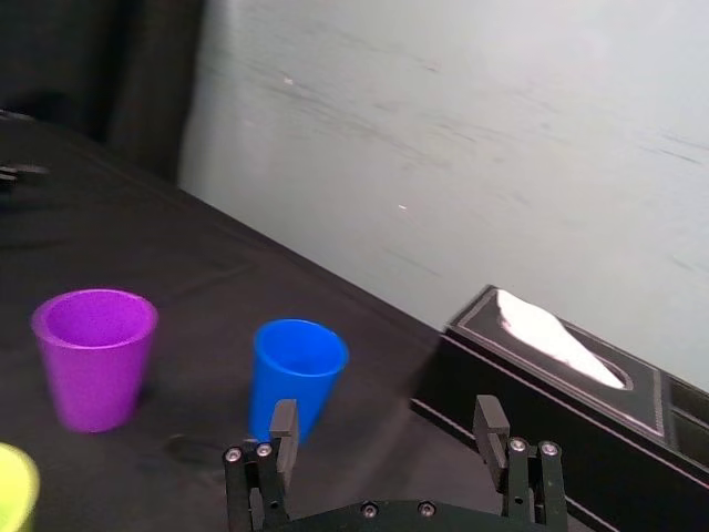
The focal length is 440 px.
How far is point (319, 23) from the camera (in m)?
0.79
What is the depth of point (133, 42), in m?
0.81
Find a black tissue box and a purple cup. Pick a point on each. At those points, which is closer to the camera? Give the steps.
Black tissue box: pixel (554, 367), depth ≈ 34.9 cm
Purple cup: pixel (94, 355), depth ≈ 25.2 cm
Compare the depths: 25.2 < 34.9
Closer to the camera: purple cup
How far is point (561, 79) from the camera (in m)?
0.62
